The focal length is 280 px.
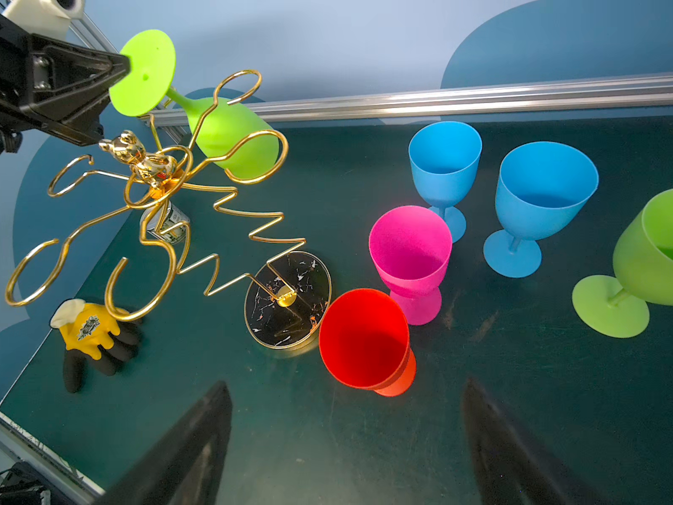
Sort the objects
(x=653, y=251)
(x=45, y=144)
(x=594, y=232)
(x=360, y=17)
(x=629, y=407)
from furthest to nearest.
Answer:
(x=45, y=144)
(x=360, y=17)
(x=594, y=232)
(x=629, y=407)
(x=653, y=251)

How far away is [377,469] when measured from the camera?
35.8 centimetres

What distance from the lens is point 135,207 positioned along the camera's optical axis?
0.236 meters

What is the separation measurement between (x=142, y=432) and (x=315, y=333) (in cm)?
30.8

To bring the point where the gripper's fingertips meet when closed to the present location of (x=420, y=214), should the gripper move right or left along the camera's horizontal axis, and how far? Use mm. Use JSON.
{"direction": "right", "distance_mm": 93}

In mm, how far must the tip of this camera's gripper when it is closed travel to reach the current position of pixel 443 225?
232

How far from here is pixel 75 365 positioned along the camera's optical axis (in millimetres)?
545

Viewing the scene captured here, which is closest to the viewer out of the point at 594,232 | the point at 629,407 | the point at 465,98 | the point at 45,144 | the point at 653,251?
the point at 653,251

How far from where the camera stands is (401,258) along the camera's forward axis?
0.353 m

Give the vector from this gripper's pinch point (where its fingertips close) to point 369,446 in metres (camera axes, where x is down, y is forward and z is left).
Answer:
(0.181, 0.273, -0.041)

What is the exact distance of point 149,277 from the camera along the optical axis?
0.616m

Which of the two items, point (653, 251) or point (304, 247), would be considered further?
point (304, 247)

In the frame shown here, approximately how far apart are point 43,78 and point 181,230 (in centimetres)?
41.5

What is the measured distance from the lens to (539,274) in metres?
0.395

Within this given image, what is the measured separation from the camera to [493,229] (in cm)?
44.2

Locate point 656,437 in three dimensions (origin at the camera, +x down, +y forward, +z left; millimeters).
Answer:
(176, 299, -326)

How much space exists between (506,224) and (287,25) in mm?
497

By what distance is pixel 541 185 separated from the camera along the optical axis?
33.0 centimetres

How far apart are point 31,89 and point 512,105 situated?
618 millimetres

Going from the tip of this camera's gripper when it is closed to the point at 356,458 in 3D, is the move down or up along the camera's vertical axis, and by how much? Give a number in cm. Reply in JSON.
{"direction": "down", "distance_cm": 19.3}

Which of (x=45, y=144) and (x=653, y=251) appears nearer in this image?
(x=653, y=251)

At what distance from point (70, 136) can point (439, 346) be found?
1.582ft

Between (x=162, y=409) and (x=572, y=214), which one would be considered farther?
(x=162, y=409)

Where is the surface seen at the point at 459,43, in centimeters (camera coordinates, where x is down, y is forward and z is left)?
(-32.9, 45.2, -20.6)

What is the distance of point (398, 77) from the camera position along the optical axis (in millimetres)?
530

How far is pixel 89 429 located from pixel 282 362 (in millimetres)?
348

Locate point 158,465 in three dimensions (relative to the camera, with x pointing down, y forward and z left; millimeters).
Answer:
(43, 66, 39)
